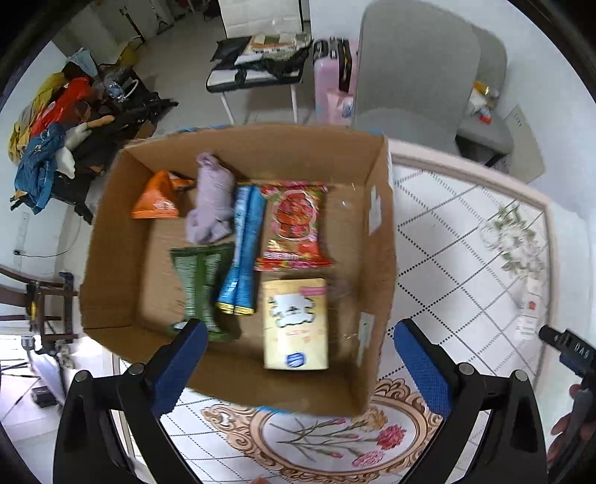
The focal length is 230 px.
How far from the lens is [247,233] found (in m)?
0.266

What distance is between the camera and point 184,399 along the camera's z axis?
10.17 inches

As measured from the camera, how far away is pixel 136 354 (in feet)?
0.578

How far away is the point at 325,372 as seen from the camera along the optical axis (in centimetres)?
23.3

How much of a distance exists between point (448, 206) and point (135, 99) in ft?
6.222

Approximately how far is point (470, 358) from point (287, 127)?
0.376m

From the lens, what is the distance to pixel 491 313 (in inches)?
9.52

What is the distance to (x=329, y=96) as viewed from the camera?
73.1 centimetres

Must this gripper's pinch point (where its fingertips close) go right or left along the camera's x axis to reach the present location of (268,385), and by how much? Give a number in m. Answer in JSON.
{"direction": "left", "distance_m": 0.029}

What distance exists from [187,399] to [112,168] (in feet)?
1.121

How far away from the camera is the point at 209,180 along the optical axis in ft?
0.806

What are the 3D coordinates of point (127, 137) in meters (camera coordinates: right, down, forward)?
(-1.233, -0.825, 1.125)

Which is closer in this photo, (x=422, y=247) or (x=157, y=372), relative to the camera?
(x=157, y=372)

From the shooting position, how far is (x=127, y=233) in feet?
0.840

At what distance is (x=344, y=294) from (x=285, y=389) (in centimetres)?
12.7

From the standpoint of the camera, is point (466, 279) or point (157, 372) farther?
point (466, 279)

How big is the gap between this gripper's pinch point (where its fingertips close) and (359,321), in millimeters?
122

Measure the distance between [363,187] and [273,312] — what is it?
0.191m

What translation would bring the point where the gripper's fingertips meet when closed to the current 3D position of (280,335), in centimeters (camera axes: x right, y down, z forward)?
(-1.9, 4.4, 8.0)

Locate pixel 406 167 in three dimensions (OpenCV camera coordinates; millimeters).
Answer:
(156, -125, 291)

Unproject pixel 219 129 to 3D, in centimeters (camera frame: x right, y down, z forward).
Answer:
(-8.3, -12.8, 19.9)

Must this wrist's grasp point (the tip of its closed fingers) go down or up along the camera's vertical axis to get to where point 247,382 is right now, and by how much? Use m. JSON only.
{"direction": "down", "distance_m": 0.086}

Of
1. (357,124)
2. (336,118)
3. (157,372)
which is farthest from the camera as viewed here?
(336,118)

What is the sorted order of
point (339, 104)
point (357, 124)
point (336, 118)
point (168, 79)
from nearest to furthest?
point (357, 124) → point (339, 104) → point (336, 118) → point (168, 79)

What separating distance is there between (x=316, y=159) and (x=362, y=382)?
22.9 centimetres

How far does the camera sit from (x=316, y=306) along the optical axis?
0.703 feet
